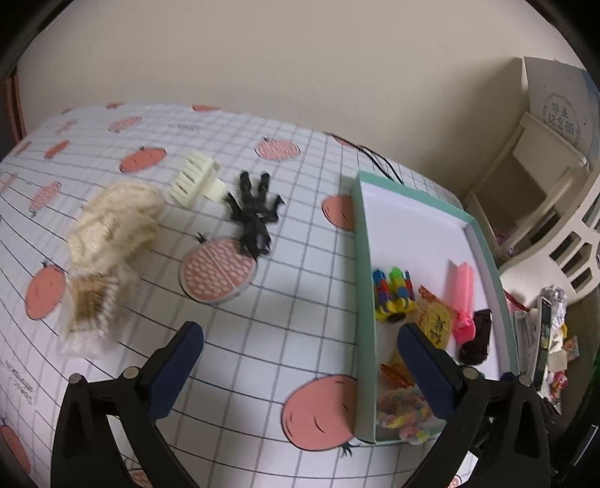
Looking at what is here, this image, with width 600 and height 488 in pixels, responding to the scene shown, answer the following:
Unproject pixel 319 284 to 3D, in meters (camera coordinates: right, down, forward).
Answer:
(0.018, 0.023, 0.205)

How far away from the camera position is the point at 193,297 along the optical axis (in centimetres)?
16.9

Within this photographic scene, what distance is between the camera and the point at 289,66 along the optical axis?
1.122 ft

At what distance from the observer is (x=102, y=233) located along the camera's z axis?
135mm

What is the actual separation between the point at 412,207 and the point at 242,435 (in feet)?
1.106

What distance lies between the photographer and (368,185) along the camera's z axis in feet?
0.945

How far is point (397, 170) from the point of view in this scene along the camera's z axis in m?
0.376

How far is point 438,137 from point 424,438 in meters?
0.529

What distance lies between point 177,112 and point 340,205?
0.366m

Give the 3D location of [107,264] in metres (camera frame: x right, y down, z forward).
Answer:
(-0.139, 0.004, 0.125)

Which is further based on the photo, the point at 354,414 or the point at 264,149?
the point at 264,149

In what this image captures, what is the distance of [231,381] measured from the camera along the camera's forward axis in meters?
0.142

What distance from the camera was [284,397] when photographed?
0.474ft

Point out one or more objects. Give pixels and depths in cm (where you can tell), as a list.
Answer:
- pastel band [405, 413]
- cream scrunchie [116, 222]: 14.0 cm
- green-rimmed white tray [364, 263]: 20.4 cm
- cotton swab pack [92, 308]
- black cable [374, 161]

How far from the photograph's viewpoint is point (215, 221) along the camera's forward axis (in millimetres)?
215

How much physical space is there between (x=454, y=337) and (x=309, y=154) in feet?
1.031

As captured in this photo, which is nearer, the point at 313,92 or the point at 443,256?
the point at 443,256

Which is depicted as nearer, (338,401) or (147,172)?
(338,401)
